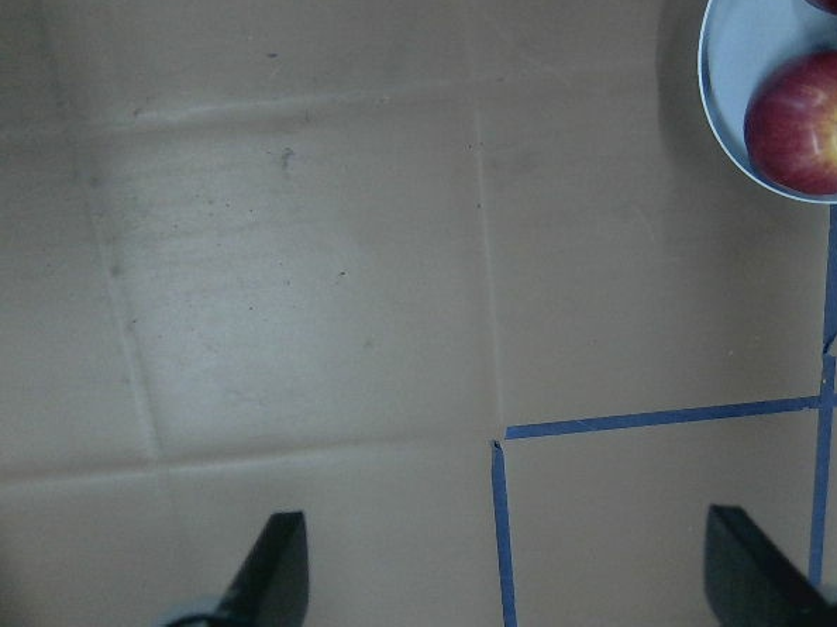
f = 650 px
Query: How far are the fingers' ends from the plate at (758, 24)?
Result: 36.0 cm
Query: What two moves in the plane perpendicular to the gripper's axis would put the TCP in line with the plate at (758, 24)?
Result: right 17.1 cm, up 19.6 cm
